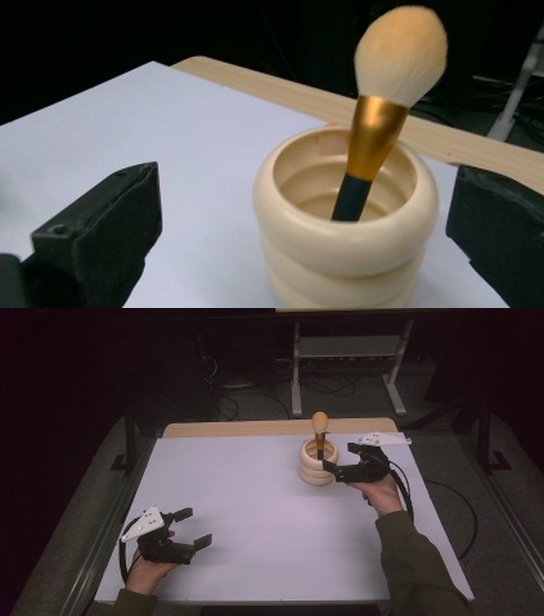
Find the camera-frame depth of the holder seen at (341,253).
149 mm
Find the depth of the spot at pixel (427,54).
164 mm
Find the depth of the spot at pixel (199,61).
626 mm
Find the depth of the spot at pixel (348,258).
149 mm
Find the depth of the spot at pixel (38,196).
332 mm
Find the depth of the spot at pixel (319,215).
245 mm
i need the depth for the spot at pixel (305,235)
148 mm
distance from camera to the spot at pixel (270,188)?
169 mm
